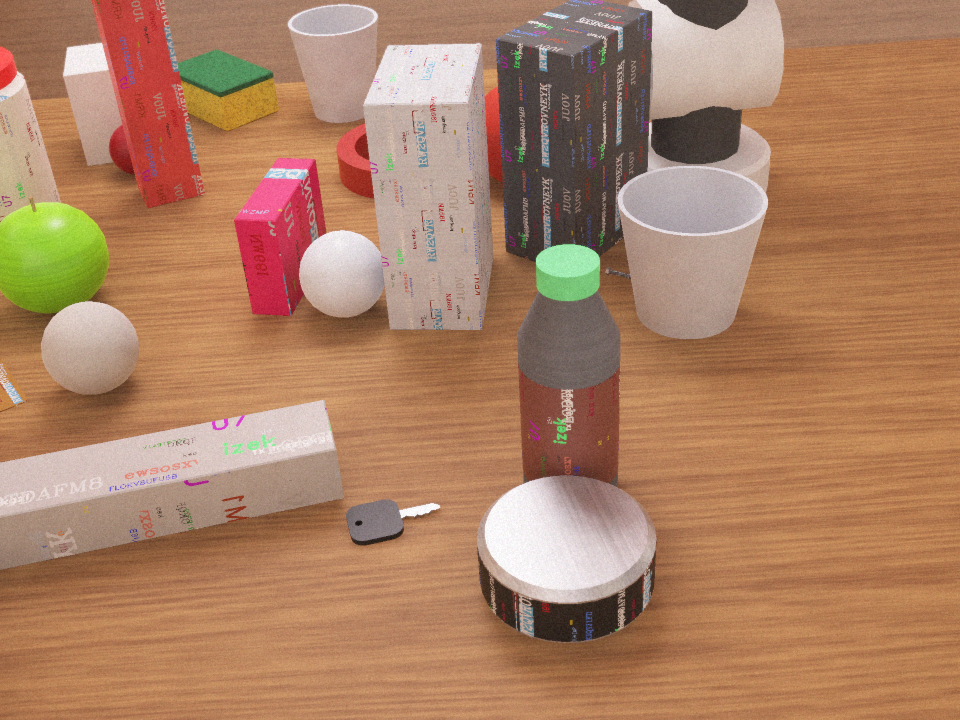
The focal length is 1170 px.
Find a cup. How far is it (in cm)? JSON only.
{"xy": [690, 265], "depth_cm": 69.2}
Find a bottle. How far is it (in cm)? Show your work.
Position in the image: (569, 371)
Edge pixels: (566, 475), (570, 244)
Apparent span = sqrt((570 - 566)^2 + (475 - 244)^2) = 231 px
True span: about 11.9 cm
Depth = focal length * true span / apparent span = 1170 * 11.9 / 231 = 60.3 cm
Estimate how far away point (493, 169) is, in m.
0.888
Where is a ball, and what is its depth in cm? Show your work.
Position in the image: (90, 348)
Edge pixels: (41, 348), (138, 348)
Apparent span = 138 - 41 = 97 px
True span: about 5.5 cm
Depth = focal length * true span / apparent span = 1170 * 5.5 / 97 = 66.3 cm
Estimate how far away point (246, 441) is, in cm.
61.9
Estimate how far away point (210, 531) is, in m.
0.616
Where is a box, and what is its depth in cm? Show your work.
Position in the image: (279, 234)
Edge pixels: (271, 167), (293, 312)
Apparent span = sqrt((293 - 271)^2 + (312 - 167)^2) = 147 px
True span: about 10.1 cm
Depth = focal length * true span / apparent span = 1170 * 10.1 / 147 = 80.4 cm
